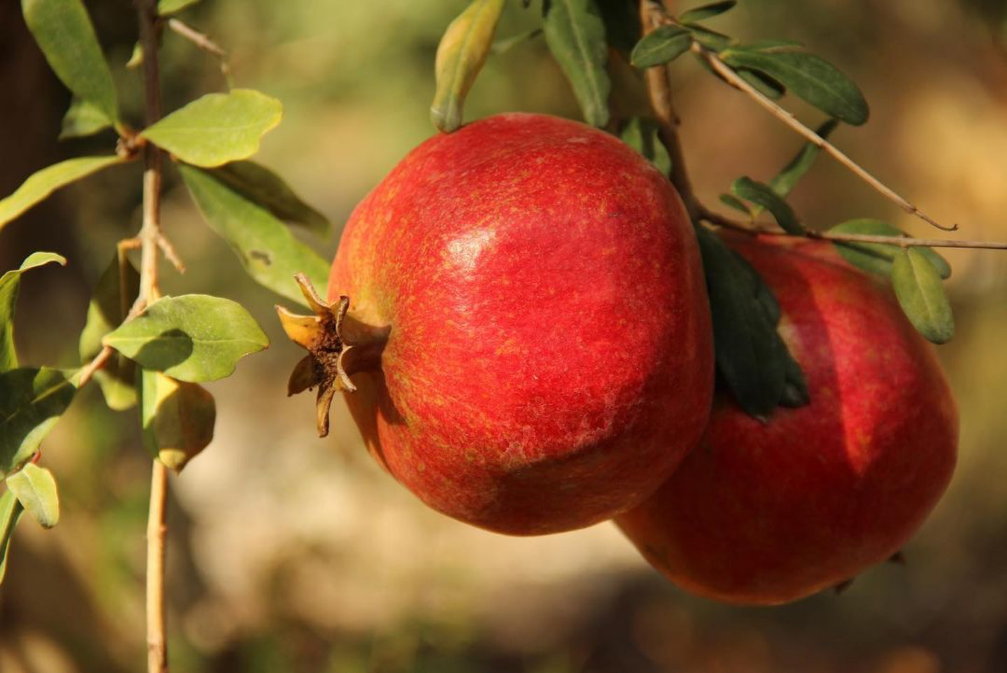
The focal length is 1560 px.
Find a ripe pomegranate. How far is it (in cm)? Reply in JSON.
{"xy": [517, 325], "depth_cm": 30.4}
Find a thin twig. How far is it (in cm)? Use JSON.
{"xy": [810, 134], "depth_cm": 33.4}
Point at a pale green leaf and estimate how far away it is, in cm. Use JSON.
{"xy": [188, 337], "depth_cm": 31.7}
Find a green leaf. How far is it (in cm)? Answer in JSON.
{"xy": [743, 329], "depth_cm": 34.5}
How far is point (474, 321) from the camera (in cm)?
30.6
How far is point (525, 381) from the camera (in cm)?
30.3
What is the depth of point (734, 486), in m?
0.35
